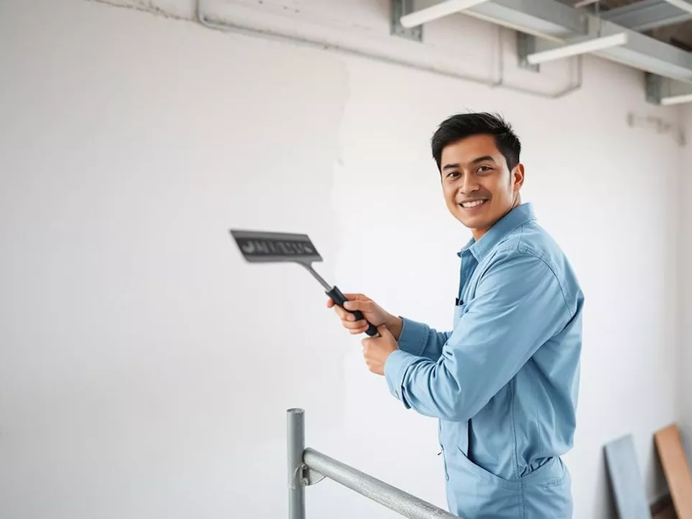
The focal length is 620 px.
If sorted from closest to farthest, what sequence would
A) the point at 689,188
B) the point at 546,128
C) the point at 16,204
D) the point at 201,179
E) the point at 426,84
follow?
the point at 16,204 < the point at 201,179 < the point at 426,84 < the point at 546,128 < the point at 689,188

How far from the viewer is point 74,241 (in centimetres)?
191

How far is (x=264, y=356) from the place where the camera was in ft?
7.69

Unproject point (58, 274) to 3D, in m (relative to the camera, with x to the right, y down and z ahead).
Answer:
(-0.85, 0.05, 1.88)

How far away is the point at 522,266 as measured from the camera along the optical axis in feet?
4.14

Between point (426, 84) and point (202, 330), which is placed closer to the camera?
point (202, 330)

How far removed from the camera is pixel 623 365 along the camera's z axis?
4.00 metres

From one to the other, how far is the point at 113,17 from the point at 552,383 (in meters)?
1.67

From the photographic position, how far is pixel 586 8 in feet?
11.3

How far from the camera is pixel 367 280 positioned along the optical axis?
266 centimetres

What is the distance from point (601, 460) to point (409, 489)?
65.2 inches

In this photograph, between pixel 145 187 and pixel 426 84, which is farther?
pixel 426 84

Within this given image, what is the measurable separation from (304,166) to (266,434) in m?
1.03

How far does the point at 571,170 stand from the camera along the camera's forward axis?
141 inches

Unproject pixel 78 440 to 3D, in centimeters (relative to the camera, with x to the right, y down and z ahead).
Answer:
(-82, 56, 194)

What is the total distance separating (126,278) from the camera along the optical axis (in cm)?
201

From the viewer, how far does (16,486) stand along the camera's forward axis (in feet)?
6.04

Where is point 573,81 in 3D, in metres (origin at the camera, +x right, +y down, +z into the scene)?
(1.35, -1.06, 3.62)

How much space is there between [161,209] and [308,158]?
0.63 metres

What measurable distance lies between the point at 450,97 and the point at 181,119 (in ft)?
4.55

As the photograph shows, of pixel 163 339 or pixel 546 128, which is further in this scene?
pixel 546 128

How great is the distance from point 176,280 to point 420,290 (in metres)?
1.21

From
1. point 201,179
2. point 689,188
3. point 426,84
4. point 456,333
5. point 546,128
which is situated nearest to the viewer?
point 456,333
